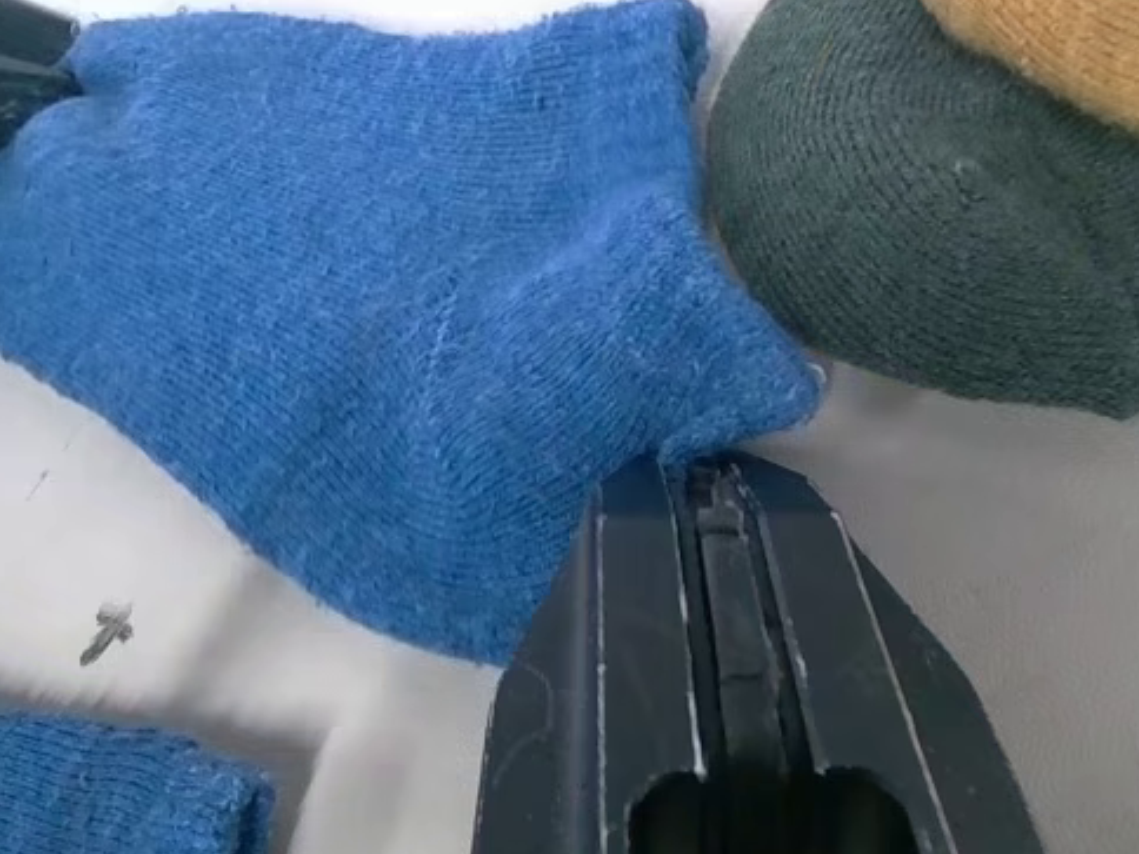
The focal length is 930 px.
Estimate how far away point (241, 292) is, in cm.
12.0
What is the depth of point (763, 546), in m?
0.074
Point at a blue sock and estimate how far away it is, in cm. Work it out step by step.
Position in the image: (389, 288)
Edges: (220, 513), (611, 7)
Size in the image = √((611 - 220)² + (513 - 7)²) = 639 px
Physical size ≈ 8.0 cm
Distance = focal length · physical size / size in the image = 930 · 8.0 / 639 = 11.6 cm
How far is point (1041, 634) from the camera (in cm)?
8.7
